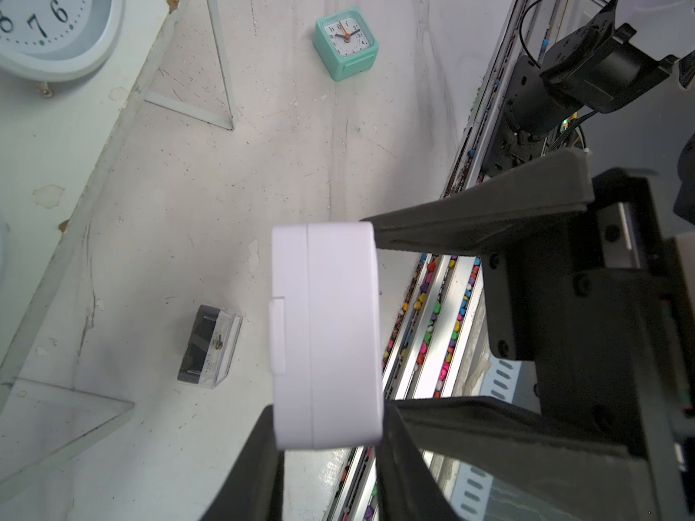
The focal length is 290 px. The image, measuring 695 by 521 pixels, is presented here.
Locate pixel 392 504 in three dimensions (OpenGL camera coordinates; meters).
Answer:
(0.010, -0.050, -0.065)

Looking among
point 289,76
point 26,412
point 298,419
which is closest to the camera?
point 298,419

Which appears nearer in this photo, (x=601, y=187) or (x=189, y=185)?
(x=601, y=187)

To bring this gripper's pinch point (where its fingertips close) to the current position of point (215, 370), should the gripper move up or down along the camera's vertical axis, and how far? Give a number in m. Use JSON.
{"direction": "down", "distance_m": 0.036}

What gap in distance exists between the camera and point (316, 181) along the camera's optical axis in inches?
13.32

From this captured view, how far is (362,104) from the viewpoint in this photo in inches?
14.71

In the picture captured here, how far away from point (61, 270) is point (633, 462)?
0.227 m

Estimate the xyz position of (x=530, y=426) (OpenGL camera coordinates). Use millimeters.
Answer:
(62, -53, -104)

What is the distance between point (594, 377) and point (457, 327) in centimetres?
25.6

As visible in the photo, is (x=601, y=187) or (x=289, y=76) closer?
(x=601, y=187)

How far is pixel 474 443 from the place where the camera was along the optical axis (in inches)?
3.80

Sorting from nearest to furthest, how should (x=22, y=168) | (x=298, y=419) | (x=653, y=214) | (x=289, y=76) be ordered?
(x=298, y=419), (x=653, y=214), (x=22, y=168), (x=289, y=76)

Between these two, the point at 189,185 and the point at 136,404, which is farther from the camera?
the point at 189,185

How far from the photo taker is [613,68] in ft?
0.916

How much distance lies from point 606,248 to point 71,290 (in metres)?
0.379

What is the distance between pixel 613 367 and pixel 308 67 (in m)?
0.398

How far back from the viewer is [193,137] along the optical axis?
313 mm

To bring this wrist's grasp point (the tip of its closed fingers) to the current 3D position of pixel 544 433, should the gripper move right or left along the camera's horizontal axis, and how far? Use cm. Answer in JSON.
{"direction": "right", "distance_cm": 6.6}

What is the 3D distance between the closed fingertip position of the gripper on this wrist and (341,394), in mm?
23

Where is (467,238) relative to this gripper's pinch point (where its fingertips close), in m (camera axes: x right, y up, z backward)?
(0.052, 0.058, -0.024)

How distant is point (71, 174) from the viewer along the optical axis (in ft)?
0.434

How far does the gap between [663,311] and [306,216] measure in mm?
280

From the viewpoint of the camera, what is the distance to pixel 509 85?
1.423 feet

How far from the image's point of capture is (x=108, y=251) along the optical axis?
0.895 ft

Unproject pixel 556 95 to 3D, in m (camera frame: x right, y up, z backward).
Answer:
(0.240, 0.178, -0.346)

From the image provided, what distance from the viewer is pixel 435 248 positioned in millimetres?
135

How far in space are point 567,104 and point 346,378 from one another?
0.422 metres
